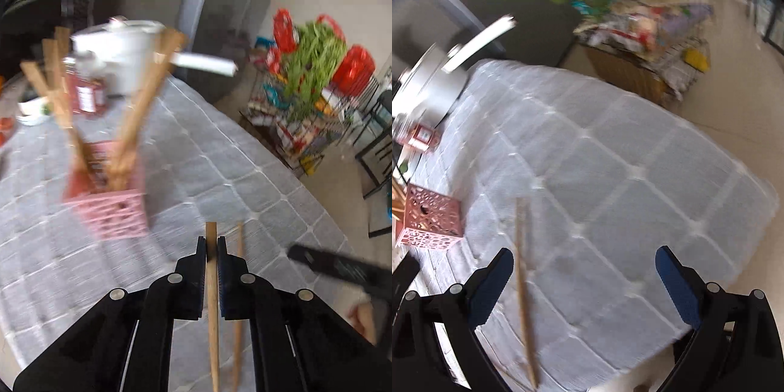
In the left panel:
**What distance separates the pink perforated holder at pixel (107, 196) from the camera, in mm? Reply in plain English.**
144 millimetres, roughly.

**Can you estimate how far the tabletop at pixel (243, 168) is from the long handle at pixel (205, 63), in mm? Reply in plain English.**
That's roughly 289 millimetres.

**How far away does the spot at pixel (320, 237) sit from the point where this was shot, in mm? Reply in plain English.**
About 256 millimetres.

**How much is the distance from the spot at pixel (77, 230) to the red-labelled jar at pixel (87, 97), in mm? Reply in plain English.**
Straight line: 254 millimetres.

